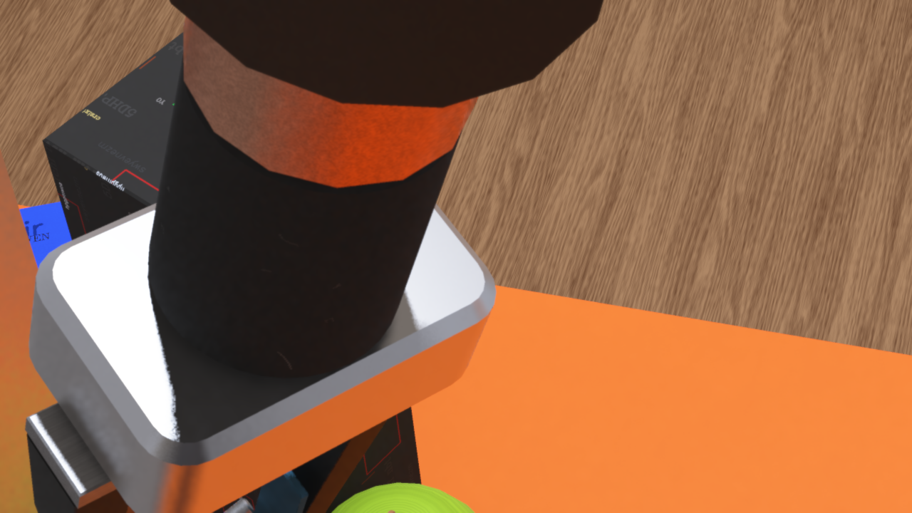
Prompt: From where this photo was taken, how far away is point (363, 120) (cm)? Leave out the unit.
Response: 34.8

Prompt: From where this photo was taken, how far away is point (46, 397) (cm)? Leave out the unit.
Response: 54.4

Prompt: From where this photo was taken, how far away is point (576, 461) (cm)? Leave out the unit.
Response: 78.7

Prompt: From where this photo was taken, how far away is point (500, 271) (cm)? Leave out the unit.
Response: 206.0

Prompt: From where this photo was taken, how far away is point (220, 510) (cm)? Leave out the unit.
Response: 73.7

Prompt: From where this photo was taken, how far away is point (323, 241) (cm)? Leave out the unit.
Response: 37.7

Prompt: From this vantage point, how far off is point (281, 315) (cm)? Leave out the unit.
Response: 39.6

